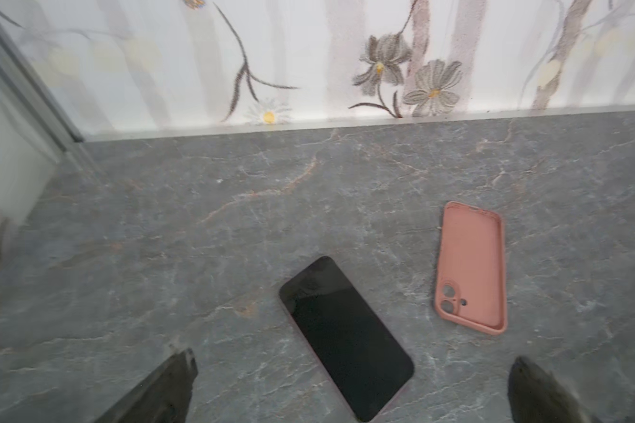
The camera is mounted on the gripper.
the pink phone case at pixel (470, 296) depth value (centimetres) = 35.2
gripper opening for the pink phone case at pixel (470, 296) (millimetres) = 78
